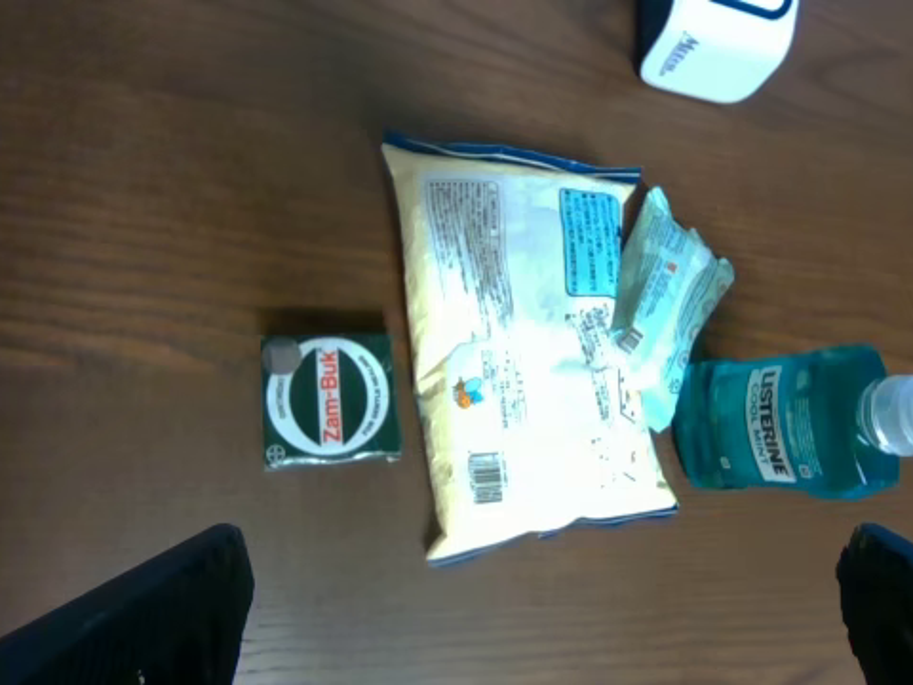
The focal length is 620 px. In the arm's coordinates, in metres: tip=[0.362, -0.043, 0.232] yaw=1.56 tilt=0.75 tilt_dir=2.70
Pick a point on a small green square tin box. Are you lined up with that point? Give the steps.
Small green square tin box: pixel (330, 371)
Where the gripper would land if lowered vertically: (367, 499)
Offset right in the picture ~ -0.024 m
Offset up in the picture ~ 0.060 m
Picture right, in the arm's axes = (cos(yaw), sin(yaw)) = (cos(1.56), sin(1.56)) = (0.011, 1.000)
Picture up, in the arm's axes = (-sin(yaw), cos(yaw)) = (-1.000, 0.011)
Move = offset right * picture right + offset up * picture up = -0.024 * (0.011, 1.000) + 0.060 * (-1.000, 0.011) = (-0.060, -0.023) m
Target = tip + move = (0.362, -0.043) + (-0.060, -0.023) = (0.302, -0.066) m
Length of the move = sqrt((-0.060)**2 + (-0.023)**2) = 0.064 m
Lined up (within 0.02 m)? 0.064 >= 0.02, so no
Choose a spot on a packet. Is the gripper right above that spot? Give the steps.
Packet: pixel (676, 278)
Where the gripper would land if lowered vertically: (367, 499)
Offset right in the picture ~ 0.162 m
Offset up in the picture ~ 0.125 m
Picture right, in the arm's axes = (cos(yaw), sin(yaw)) = (cos(1.56), sin(1.56)) = (0.011, 1.000)
Picture up, in the arm's axes = (-sin(yaw), cos(yaw)) = (-1.000, 0.011)
Move = offset right * picture right + offset up * picture up = 0.162 * (0.011, 1.000) + 0.125 * (-1.000, 0.011) = (-0.123, 0.163) m
Target = tip + move = (0.362, -0.043) + (-0.123, 0.163) = (0.239, 0.120) m
Length of the move = sqrt((-0.123)**2 + 0.163**2) = 0.204 m
Lined up (within 0.02 m)? 0.204 >= 0.02, so no
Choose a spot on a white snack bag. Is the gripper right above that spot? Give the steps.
White snack bag: pixel (510, 212)
Where the gripper would land if lowered vertically: (367, 499)
Offset right in the picture ~ 0.050 m
Offset up in the picture ~ 0.136 m
Picture right, in the arm's axes = (cos(yaw), sin(yaw)) = (cos(1.56), sin(1.56)) = (0.011, 1.000)
Picture up, in the arm's axes = (-sin(yaw), cos(yaw)) = (-1.000, 0.011)
Move = offset right * picture right + offset up * picture up = 0.050 * (0.011, 1.000) + 0.136 * (-1.000, 0.011) = (-0.135, 0.051) m
Target = tip + move = (0.362, -0.043) + (-0.135, 0.051) = (0.227, 0.008) m
Length of the move = sqrt((-0.135)**2 + 0.051**2) = 0.144 m
Lined up (within 0.02 m)? 0.144 >= 0.02, so no
